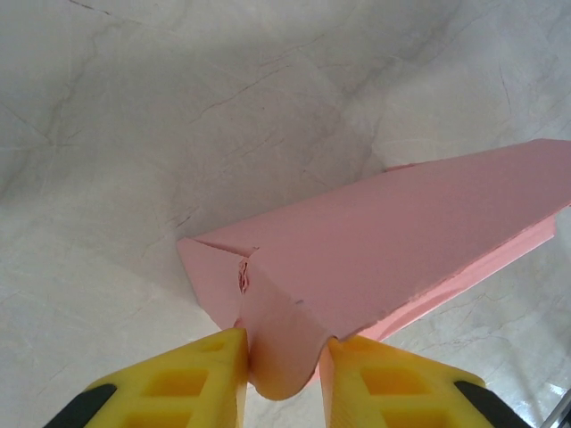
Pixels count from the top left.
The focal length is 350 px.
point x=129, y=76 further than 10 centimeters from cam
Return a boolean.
true
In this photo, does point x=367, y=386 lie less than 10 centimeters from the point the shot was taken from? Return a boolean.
true
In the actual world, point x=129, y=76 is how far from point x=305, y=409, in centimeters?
22.1 centimeters
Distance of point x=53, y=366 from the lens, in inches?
6.4 inches
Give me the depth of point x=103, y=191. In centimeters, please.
17.2 centimeters
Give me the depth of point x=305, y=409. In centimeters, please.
22.3 centimeters
